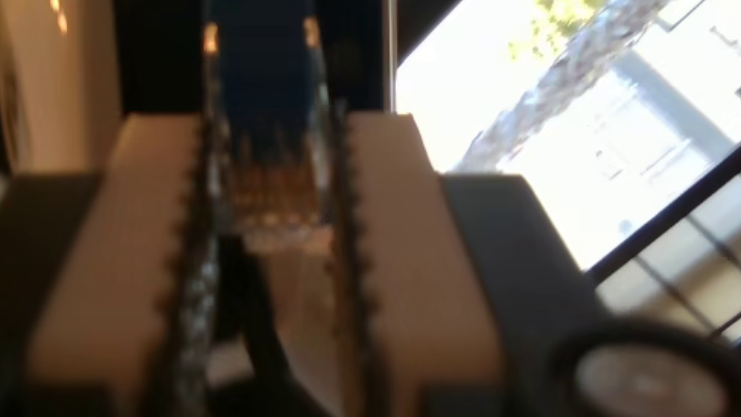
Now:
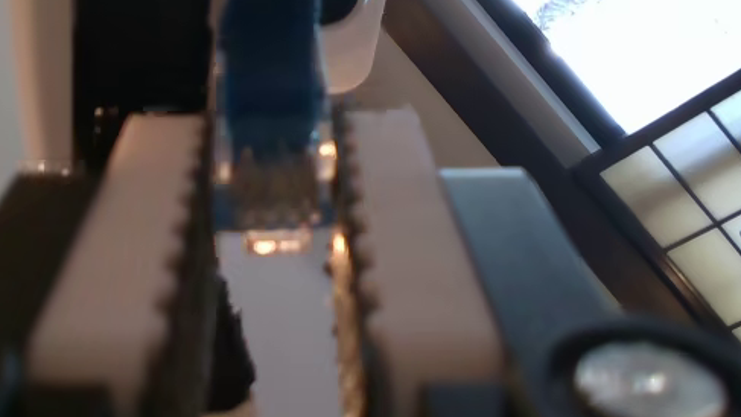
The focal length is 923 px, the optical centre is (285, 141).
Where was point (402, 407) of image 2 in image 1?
on the gripper
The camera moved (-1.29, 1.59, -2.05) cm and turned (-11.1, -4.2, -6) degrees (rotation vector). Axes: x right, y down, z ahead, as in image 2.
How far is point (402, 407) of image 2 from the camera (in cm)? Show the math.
Same point in image 1: it moves with the camera, so can't triangulate
Estimated depth ≈ 7.3 cm
